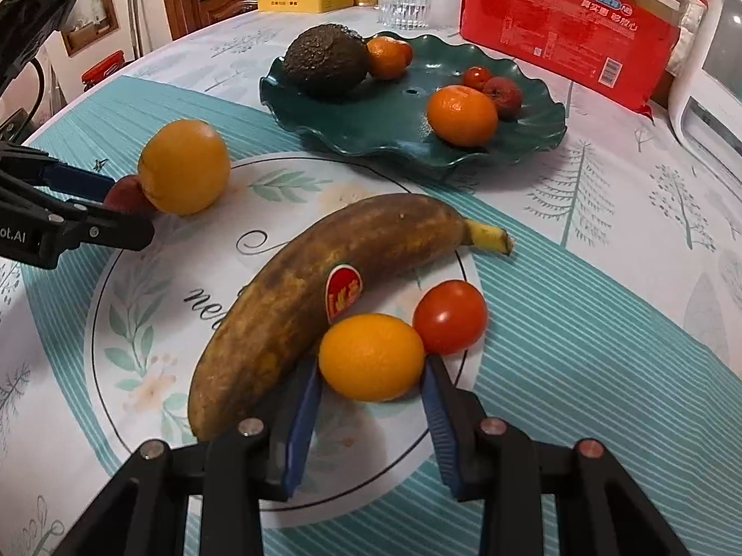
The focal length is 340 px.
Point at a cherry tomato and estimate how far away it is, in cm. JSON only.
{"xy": [451, 316], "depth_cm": 11.6}
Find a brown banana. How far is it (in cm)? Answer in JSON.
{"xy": [313, 292], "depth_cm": 11.2}
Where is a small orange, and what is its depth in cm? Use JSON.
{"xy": [370, 357], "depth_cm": 10.3}
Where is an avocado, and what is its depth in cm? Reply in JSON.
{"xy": [325, 57], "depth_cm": 19.8}
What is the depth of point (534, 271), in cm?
15.8
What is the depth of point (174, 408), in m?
0.115
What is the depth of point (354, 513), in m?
0.098
